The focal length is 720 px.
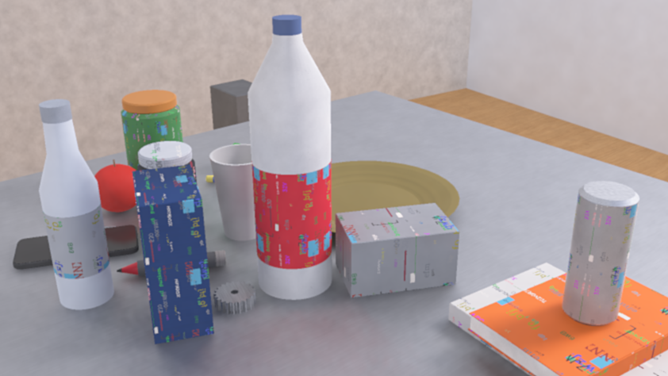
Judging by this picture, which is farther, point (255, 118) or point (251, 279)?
point (251, 279)

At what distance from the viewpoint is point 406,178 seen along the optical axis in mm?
1111

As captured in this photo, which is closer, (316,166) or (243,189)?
(316,166)

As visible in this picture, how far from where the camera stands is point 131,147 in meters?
1.05

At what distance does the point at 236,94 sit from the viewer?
9.094 ft

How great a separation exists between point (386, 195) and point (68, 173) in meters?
0.48

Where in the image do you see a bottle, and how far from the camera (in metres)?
(73, 214), 0.757 metres

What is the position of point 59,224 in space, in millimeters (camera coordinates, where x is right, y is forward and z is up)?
(-291, 759, -38)

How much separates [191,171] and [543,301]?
0.39 meters

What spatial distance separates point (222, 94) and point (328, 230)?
6.921ft

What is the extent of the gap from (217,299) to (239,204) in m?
0.17

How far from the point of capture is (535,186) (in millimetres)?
1107

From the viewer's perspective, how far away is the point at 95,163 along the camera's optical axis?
1.21 metres

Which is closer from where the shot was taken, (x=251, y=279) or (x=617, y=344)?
(x=617, y=344)

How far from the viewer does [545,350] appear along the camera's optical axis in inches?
25.95

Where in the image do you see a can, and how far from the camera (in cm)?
(599, 251), 65.8 cm

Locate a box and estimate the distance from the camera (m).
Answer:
(396, 249), 0.807 m

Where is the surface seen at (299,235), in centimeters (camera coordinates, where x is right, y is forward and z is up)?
(-3.8, 78.6, -5.3)

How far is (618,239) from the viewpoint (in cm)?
65.1

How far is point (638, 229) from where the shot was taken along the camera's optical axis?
973 mm
